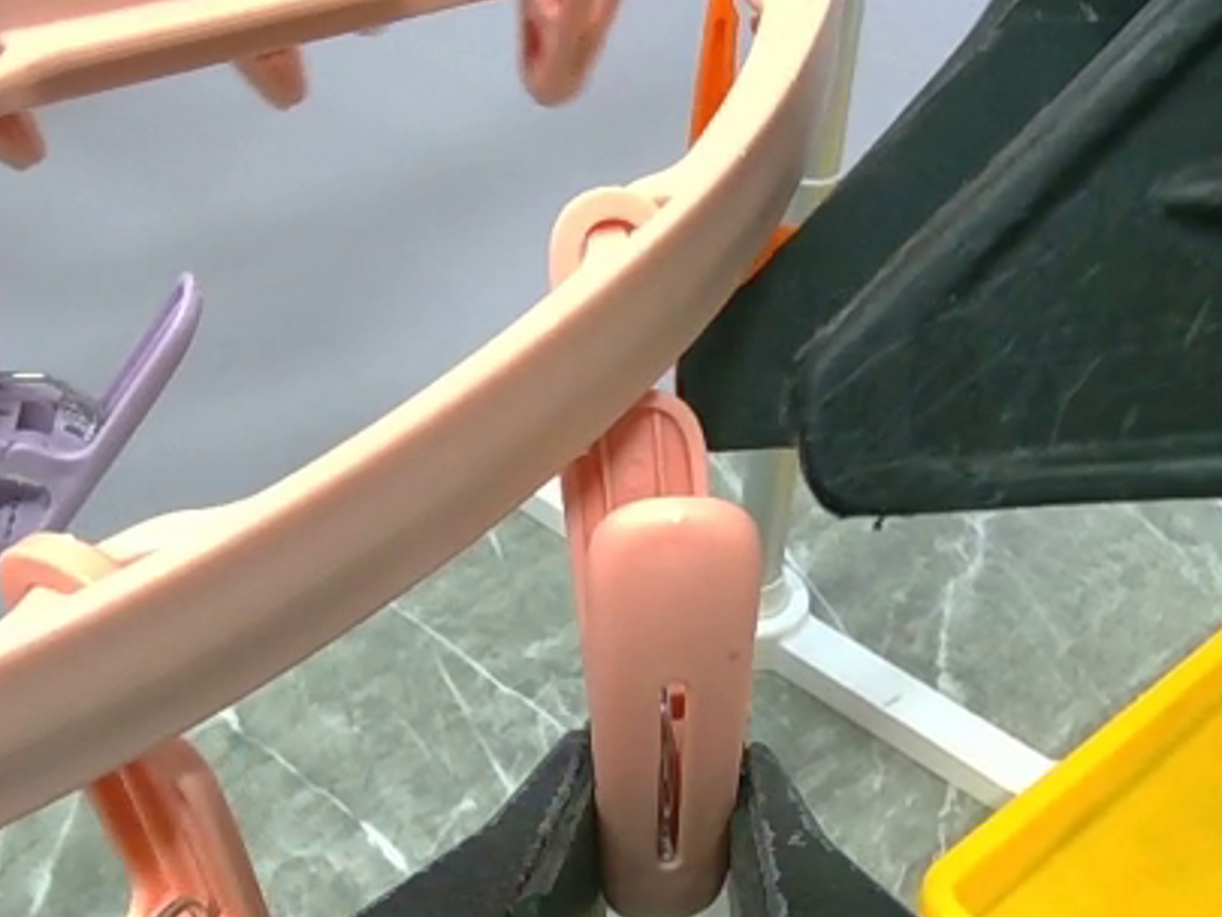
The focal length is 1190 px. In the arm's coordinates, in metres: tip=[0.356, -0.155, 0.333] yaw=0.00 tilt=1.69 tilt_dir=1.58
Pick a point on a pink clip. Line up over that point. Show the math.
Pink clip: pixel (662, 550)
Spot straight below the gripper: (676, 766)
Gap right in the picture ≈ -0.003 m
Gap up in the picture ≈ -0.019 m, ignoring height (the point only appears above the landing spot because of the viewpoint)
Picture right, in the arm's axes = (cos(yaw), sin(yaw)) = (cos(0.00), sin(0.00)) = (1.000, 0.000)
Picture up, in the arm's axes = (-sin(yaw), cos(yaw)) = (0.000, 1.000)
Move = gap right × picture right + gap up × picture up = -0.003 × (1.000, 0.000) + (-0.019) × (0.000, 1.000) = (-0.003, -0.019) m
New position = tip + move = (0.356, -0.155) + (-0.003, -0.019) = (0.353, -0.174) m
Distance to move = √((-0.003)² + (-0.019)²) = 0.019 m
Lined up before the move (within 0.02 m)? 0.019 < 0.02, so yes
